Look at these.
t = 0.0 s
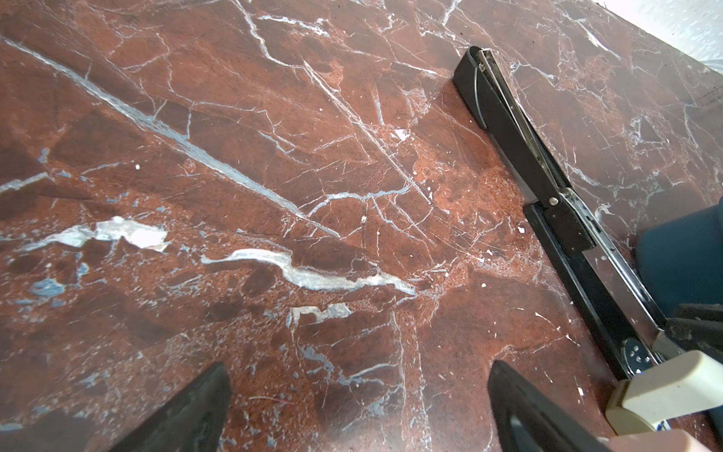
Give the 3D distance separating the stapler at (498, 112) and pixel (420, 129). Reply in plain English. From the stapler at (498, 112) to pixel (420, 129) it is 69mm.
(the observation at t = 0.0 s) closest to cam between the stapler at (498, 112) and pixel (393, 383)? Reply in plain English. Checking the stapler at (498, 112) against pixel (393, 383), the one with less depth is pixel (393, 383).
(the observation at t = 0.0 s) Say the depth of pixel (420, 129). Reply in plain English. Pixel (420, 129) is at a depth of 221mm.
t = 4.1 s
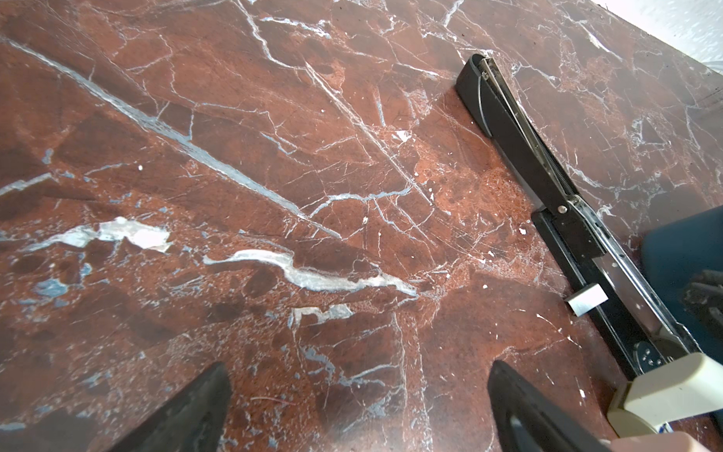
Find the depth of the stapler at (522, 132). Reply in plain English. The estimated depth of the stapler at (522, 132) from the camera is 220mm.
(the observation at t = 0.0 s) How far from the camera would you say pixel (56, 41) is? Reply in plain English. Looking through the camera, pixel (56, 41) is about 150mm away.
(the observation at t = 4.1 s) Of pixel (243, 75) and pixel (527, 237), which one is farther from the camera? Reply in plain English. Given pixel (527, 237) and pixel (243, 75), the farther one from the lens is pixel (527, 237).
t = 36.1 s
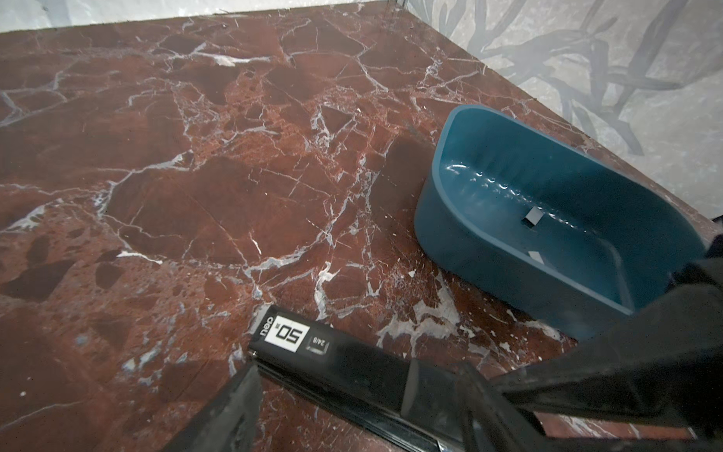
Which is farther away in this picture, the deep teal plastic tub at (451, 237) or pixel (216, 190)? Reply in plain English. Seen from the camera, of the deep teal plastic tub at (451, 237) and pixel (216, 190) the further one is pixel (216, 190).
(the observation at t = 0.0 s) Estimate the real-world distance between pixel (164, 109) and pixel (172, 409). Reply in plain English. Straight-line distance, pixel (164, 109) to pixel (172, 409): 159mm.
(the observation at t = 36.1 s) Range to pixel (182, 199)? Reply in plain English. Measured from the camera, pixel (182, 199) is 203mm away.
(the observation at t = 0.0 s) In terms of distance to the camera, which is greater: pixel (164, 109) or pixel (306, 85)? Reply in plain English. As for pixel (164, 109) and pixel (306, 85), the farther away is pixel (306, 85).
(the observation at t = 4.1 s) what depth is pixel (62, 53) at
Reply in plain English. Pixel (62, 53) sits 150mm from the camera.
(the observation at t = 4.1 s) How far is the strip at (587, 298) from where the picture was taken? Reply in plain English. The camera is separated from the strip at (587, 298) by 206mm.
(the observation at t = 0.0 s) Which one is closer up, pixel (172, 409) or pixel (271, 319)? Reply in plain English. The nearer to the camera, of pixel (172, 409) and pixel (271, 319), is pixel (172, 409).
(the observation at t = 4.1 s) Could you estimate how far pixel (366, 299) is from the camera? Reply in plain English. The camera depth at pixel (366, 299) is 161mm.
